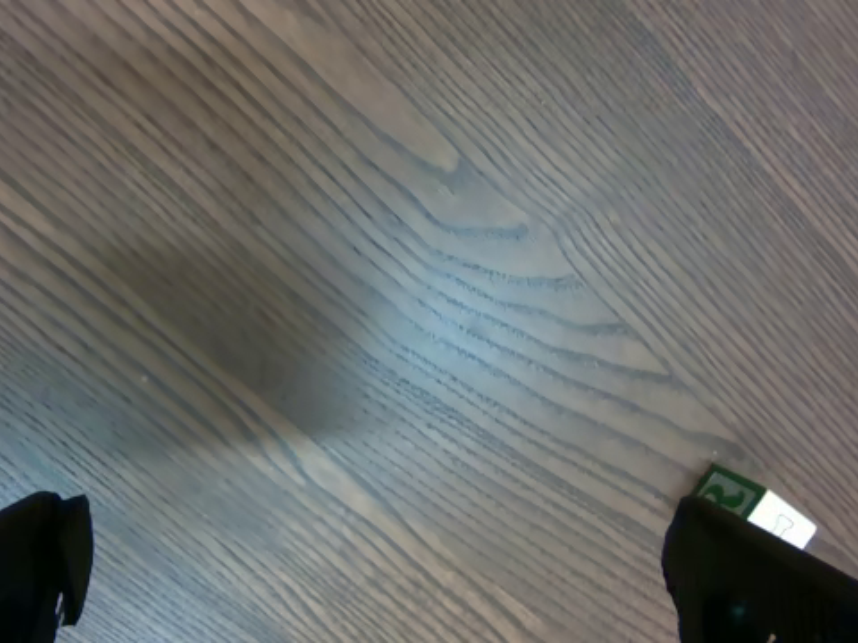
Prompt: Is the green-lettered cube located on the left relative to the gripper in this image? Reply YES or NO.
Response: NO

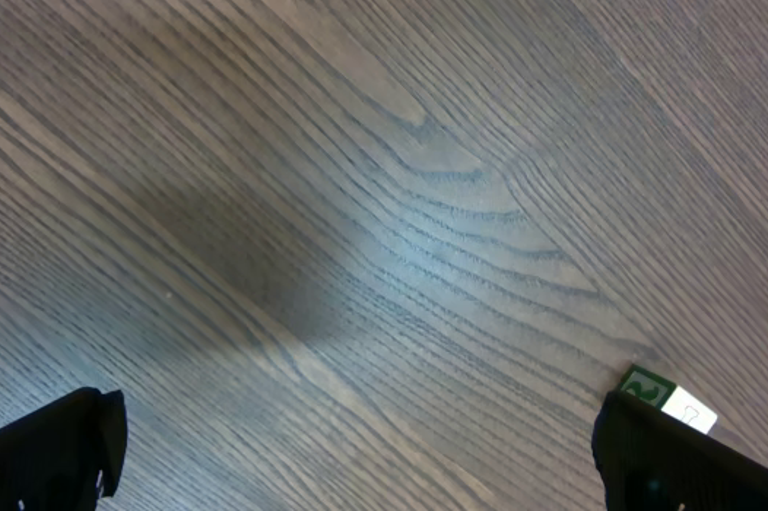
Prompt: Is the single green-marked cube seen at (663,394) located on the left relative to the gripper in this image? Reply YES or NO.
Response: NO

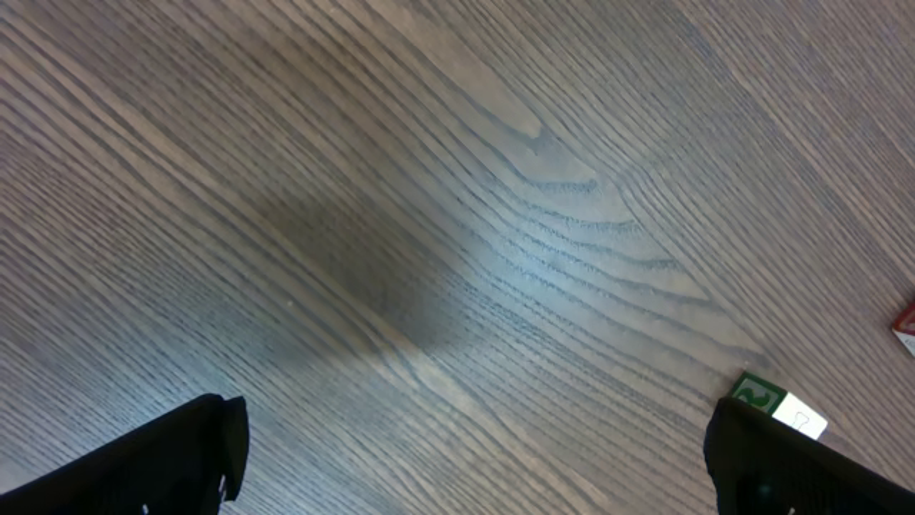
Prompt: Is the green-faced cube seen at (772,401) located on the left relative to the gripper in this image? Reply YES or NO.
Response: NO

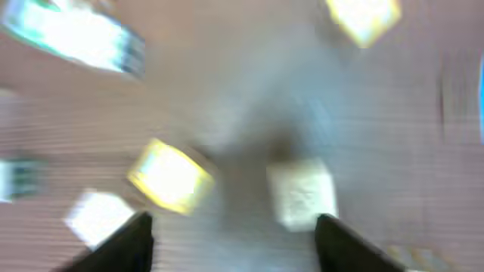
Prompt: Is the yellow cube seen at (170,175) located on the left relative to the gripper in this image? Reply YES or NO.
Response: YES

